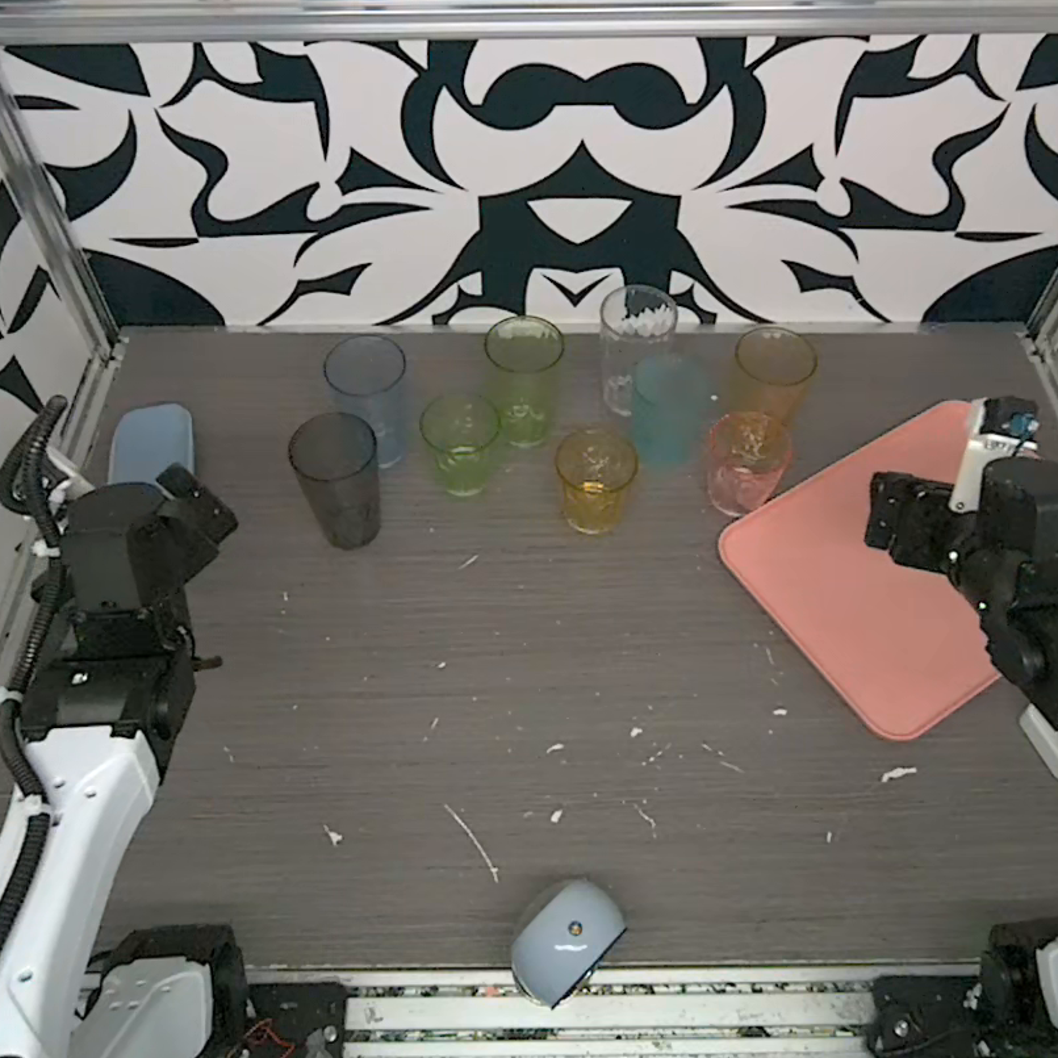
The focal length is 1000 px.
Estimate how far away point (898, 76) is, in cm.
103.2
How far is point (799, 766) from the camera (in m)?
0.90
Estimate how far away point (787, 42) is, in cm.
101.2
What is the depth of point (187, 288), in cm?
123.7
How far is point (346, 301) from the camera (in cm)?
125.1
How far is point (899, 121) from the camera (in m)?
1.08
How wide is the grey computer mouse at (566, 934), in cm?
6.6
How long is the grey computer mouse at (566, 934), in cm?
9.5
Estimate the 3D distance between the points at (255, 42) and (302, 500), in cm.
46.0
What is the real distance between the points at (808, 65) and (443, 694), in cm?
73.1
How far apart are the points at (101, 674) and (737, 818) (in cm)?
55.3
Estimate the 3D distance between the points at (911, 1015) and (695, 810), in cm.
21.6
